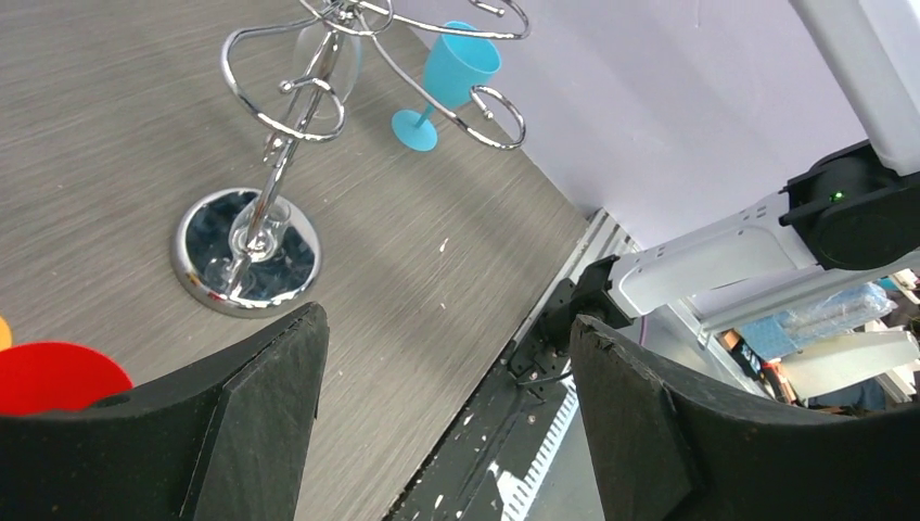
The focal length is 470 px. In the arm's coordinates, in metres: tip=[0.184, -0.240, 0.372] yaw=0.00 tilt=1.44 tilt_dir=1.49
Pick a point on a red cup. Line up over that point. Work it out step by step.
Red cup: pixel (59, 375)
Going straight down, the gripper lands at: (257, 464)
Offset right in the picture ≈ -0.138 m
Offset up in the picture ≈ 0.025 m
Picture right, in the arm's axes = (cos(yaw), sin(yaw)) = (cos(0.00), sin(0.00)) = (1.000, 0.000)
Picture up, in the arm's axes = (-sin(yaw), cos(yaw)) = (0.000, 1.000)
Move = offset right × picture right + offset up × picture up = -0.138 × (1.000, 0.000) + 0.025 × (0.000, 1.000) = (-0.138, 0.025) m
New position = tip + move = (0.184, -0.240) + (-0.138, 0.025) = (0.046, -0.215) m
Length of the move = √((-0.138)² + 0.025²) = 0.140 m
Lined up to begin with (within 0.02 m)? 0.140 ≥ 0.02, so no
